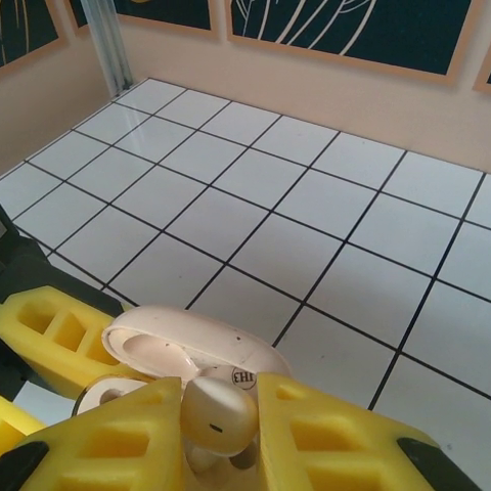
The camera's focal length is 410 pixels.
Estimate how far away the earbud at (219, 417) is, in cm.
8.5
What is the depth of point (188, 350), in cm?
9.9
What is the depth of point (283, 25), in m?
0.555
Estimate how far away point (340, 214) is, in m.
0.499
